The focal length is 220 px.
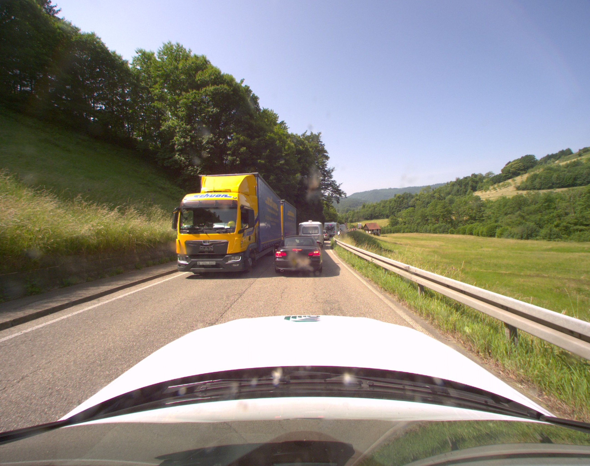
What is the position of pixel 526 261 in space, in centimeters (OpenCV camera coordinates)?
(3847, 502, 3742)

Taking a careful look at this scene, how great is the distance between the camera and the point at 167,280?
7.34m

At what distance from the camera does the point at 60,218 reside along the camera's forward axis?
6.37 meters

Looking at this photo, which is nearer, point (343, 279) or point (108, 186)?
point (343, 279)

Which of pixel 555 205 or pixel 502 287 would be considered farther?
pixel 555 205

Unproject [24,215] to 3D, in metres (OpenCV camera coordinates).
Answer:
(-7.82, -0.45, 6.27)

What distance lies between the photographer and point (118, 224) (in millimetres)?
8696

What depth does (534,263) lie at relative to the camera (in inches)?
1426

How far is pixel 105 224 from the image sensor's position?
768 cm

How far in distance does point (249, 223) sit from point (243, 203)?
1.11 meters

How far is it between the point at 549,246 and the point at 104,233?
8104cm

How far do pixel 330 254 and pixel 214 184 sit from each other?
7.84 metres

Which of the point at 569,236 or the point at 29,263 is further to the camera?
the point at 569,236

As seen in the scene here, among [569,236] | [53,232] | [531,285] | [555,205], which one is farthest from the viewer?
[555,205]

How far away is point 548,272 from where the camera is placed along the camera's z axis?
2967 cm

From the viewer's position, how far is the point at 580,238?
63.7 meters

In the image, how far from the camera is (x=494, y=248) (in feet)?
199

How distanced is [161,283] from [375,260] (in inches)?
266

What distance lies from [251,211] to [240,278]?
2.40 m

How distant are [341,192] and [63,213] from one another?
67.5 metres

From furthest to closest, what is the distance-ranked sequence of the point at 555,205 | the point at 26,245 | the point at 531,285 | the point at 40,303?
the point at 555,205 → the point at 531,285 → the point at 26,245 → the point at 40,303

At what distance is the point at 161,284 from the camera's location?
6.72 meters

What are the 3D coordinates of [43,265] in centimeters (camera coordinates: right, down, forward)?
(-672, 89, 581)
